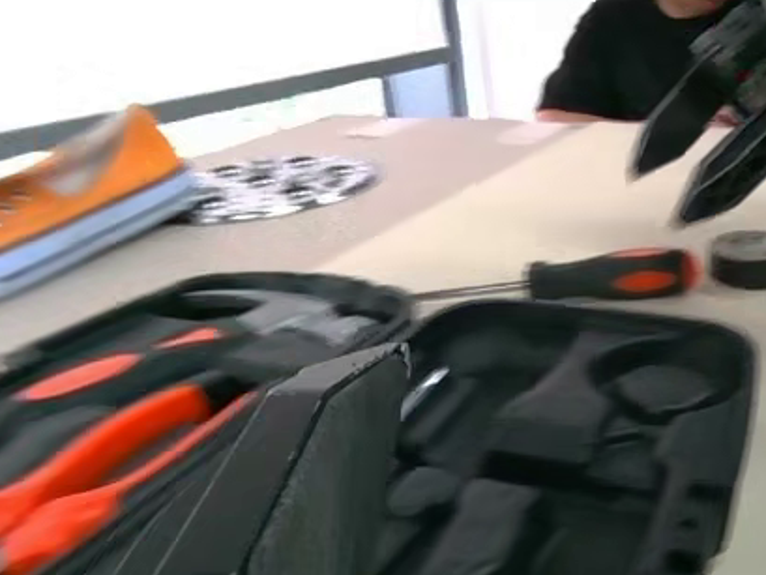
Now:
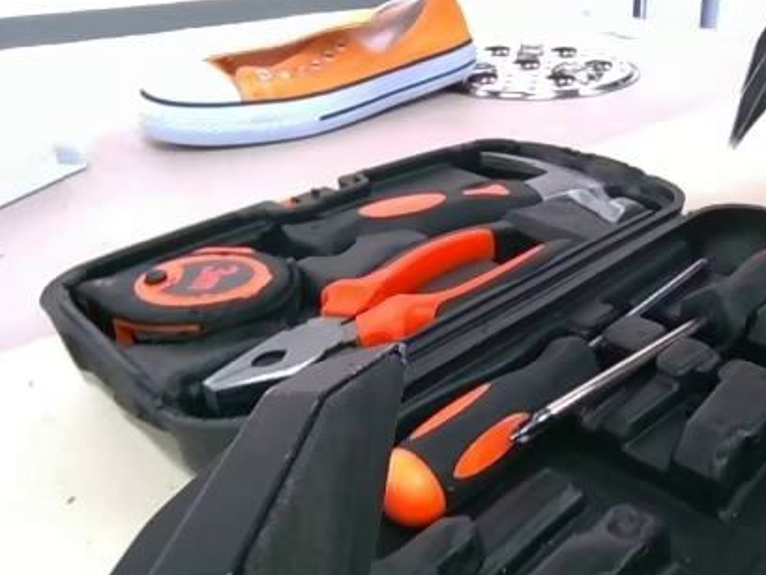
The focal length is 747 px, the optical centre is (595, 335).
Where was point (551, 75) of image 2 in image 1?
[284, 189]
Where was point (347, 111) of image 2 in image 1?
[36, 267]
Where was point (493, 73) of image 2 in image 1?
[221, 196]
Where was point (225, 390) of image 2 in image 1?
out of view
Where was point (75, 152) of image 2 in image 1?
out of view
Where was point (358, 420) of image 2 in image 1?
on the gripper
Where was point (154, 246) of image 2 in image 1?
out of view
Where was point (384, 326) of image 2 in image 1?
[40, 544]
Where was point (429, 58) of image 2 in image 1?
[134, 194]
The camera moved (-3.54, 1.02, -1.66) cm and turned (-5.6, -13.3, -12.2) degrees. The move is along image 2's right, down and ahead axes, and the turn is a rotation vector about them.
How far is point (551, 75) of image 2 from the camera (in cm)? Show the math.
Same point in image 1: (284, 189)
Lens distortion: small
Corrected for the turn = (284, 189) rotated by (5.6, 13.3, 12.2) degrees = (509, 80)
Disparity in x = 509 - 551 = -42 px
Pixels from centre = 509 - 595 = -86 px
Depth = (focal length × move right - pixels from centre × move ahead) / disparity = (747 × (-3.54) - (-86) × (-1.66)) / (-42) = (-2644.38 - 142.76) / (-42) = -2787.14 / (-42) = 66.4 cm
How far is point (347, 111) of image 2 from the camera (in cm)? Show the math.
Same point in image 1: (36, 267)
Lens distortion: too large to triangulate
Depth ≈ 51.8 cm
